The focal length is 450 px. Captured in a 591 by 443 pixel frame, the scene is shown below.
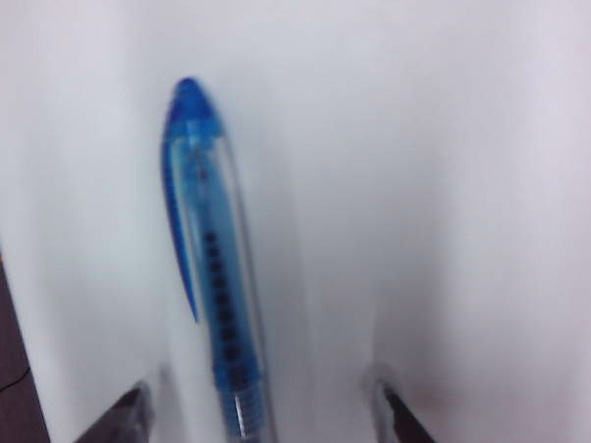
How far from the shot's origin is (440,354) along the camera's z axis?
107mm

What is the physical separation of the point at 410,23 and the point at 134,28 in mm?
60

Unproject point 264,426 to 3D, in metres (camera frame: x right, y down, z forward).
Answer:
(-0.008, 0.054, 0.118)

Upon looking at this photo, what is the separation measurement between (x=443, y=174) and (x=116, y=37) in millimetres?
78

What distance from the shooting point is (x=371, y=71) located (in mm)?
94

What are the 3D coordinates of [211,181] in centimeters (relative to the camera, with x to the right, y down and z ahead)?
(-1.9, -0.9, 10.1)

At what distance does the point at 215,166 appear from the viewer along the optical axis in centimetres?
10.0

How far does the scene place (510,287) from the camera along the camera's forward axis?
0.101 m

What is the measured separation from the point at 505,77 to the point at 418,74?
0.056 ft

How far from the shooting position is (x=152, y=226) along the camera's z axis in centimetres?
10.9

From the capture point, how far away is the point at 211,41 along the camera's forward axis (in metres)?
0.097

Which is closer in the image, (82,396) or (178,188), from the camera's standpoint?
(178,188)

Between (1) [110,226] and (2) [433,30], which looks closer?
(2) [433,30]

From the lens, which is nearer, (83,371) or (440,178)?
(440,178)

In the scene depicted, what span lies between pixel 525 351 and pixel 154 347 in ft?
0.299

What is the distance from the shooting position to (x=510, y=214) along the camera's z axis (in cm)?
9.7

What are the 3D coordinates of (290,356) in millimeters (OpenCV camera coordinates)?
(-1, 34, 113)

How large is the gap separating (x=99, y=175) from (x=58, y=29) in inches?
1.34

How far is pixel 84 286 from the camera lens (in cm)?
11.6

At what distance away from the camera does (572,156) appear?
0.301 feet

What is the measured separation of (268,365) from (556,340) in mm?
68
